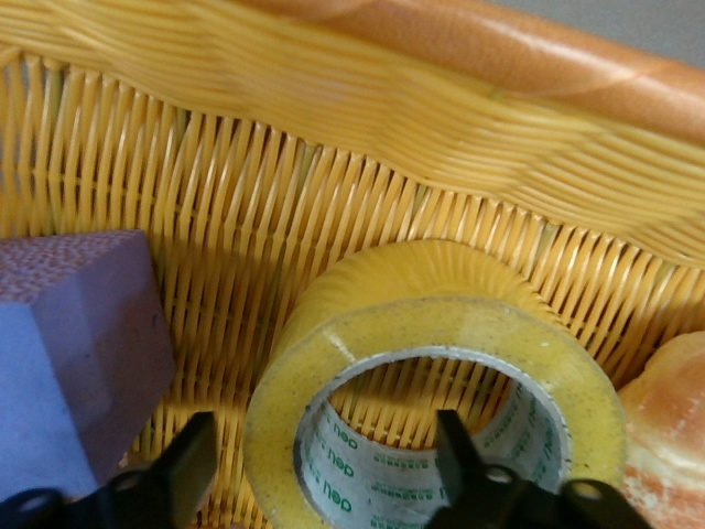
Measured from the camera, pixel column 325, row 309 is 12.1 centimetres away.
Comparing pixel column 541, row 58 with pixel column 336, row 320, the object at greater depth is pixel column 336, row 320.
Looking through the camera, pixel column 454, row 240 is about 15.1 centimetres away.
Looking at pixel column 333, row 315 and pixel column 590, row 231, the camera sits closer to pixel column 333, row 315.
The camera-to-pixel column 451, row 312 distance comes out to 10.8 centimetres.
